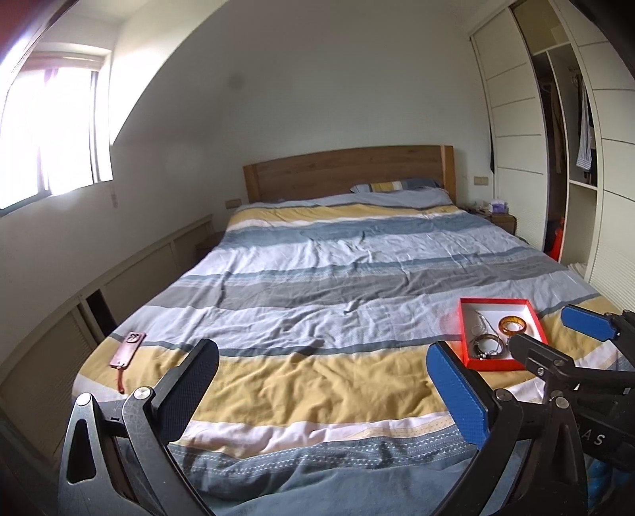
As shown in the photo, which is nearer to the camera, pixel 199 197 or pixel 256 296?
pixel 256 296

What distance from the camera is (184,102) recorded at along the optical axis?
5.205ft

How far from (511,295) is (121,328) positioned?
123.9cm

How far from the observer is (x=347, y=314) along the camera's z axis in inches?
24.45

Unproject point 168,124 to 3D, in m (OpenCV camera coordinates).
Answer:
(-1.268, -1.199, 1.447)

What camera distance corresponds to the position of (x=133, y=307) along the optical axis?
3.871ft

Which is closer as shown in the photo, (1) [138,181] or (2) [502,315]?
(2) [502,315]

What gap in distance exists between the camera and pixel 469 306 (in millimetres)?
536

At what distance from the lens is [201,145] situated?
1.930 metres

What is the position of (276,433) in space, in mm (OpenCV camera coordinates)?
(-75, 267, 331)

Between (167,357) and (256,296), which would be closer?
(167,357)

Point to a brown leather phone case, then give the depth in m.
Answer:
(127,351), 0.517 m

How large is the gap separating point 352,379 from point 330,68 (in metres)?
2.294

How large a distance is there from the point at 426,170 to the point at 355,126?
712 millimetres

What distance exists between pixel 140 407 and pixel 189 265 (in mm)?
2104

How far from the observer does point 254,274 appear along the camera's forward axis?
3.041 ft

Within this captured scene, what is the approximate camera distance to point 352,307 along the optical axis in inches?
25.34

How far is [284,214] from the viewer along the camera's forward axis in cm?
168.1

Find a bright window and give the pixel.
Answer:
(52, 131)
